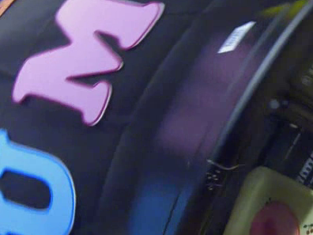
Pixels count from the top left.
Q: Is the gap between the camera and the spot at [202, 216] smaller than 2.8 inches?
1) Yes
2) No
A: 2
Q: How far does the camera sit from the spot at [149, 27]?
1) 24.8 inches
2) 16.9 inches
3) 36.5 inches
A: 1
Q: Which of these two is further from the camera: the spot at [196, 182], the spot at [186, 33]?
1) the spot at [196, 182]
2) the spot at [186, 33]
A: 2
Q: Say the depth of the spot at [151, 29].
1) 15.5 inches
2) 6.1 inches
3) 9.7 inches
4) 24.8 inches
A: 4
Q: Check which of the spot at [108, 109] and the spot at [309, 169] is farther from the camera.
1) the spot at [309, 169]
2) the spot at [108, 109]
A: 2
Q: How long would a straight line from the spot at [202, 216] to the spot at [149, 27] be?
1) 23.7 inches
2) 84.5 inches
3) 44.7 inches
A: 1
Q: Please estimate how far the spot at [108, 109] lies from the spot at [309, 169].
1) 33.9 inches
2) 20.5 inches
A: 2
